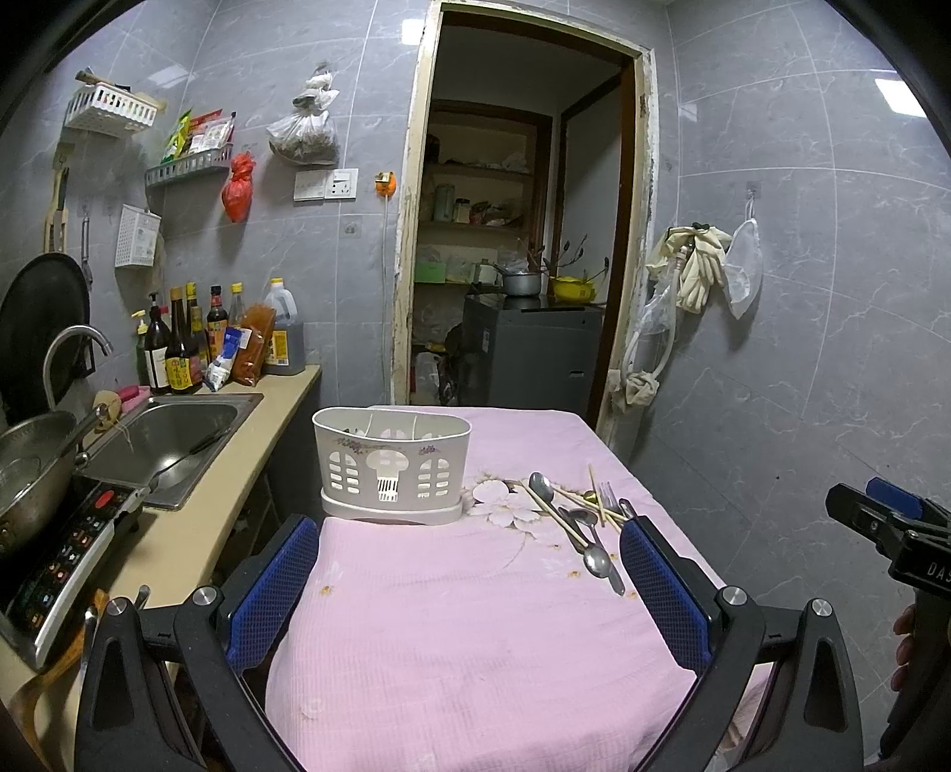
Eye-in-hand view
- width check, the white perforated utensil holder located at (x=387, y=465) vs 10 centimetres: is it wider
Return a boolean.
- true
- Is the white perforated utensil holder located at (x=387, y=465) nearer the camera than the doorway located at (x=572, y=186), or is it the reverse? Reply in plain English.
- The white perforated utensil holder located at (x=387, y=465) and the doorway located at (x=572, y=186) differ in depth, and the closer of them is the white perforated utensil holder.
